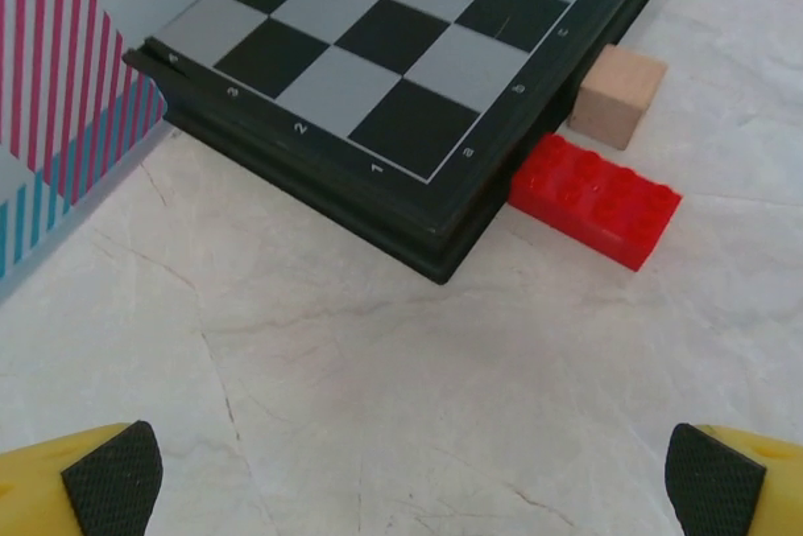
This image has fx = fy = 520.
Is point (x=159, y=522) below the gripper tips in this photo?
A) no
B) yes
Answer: B
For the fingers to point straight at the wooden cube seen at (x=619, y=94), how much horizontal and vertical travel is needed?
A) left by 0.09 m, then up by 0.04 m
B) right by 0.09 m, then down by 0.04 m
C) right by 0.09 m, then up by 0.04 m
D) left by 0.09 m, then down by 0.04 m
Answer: C
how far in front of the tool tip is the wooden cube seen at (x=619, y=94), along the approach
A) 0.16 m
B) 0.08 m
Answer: A
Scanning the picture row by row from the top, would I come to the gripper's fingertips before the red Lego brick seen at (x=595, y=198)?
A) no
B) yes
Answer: A
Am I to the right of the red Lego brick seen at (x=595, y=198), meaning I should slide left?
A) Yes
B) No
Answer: B
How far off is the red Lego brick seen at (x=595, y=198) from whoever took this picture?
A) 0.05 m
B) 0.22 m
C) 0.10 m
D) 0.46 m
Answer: B
